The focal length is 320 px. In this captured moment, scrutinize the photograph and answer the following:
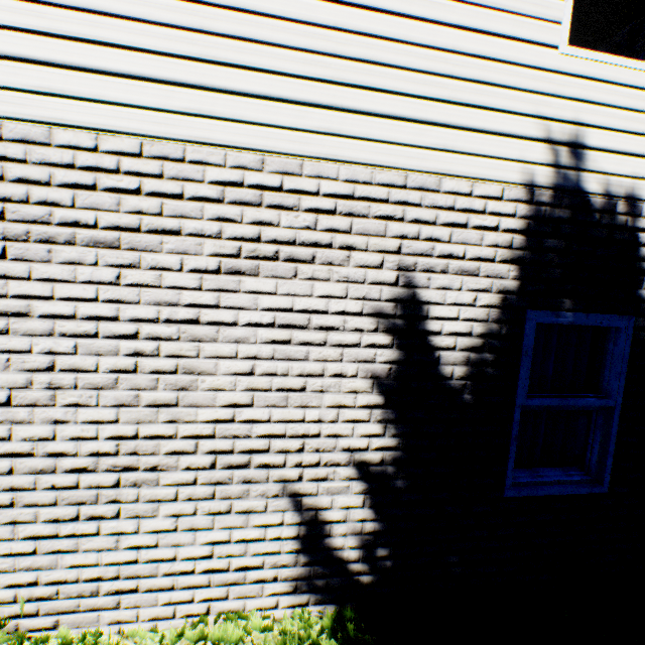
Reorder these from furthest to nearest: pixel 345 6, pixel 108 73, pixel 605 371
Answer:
pixel 605 371 > pixel 345 6 > pixel 108 73

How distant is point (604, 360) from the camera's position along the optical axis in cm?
297

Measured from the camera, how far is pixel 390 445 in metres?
2.54

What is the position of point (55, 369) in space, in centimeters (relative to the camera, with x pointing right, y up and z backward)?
(-174, -31, -211)

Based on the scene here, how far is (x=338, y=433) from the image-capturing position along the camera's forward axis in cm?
246

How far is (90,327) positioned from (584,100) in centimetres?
395

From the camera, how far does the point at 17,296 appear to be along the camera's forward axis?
2.03 metres

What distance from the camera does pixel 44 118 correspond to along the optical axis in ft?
6.40

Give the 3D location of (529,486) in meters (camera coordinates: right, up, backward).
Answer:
(1.81, -1.44, -2.83)

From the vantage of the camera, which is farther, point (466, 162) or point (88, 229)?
point (466, 162)

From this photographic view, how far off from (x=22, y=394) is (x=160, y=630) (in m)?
1.99

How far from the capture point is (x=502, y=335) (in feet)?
8.48

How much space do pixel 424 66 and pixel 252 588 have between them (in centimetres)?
405

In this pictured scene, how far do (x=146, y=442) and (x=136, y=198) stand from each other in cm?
165

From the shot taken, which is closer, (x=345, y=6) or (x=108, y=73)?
(x=108, y=73)

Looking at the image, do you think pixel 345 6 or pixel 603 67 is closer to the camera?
pixel 345 6

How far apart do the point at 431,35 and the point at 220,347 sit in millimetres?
2630

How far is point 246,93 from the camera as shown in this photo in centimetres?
211

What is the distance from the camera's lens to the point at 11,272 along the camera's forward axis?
2.01 metres

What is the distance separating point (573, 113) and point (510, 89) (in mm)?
565

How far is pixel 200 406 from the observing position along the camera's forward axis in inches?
89.6

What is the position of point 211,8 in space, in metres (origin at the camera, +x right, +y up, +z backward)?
(-0.70, 1.97, -2.03)

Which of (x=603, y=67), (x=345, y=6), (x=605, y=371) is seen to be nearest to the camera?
(x=345, y=6)
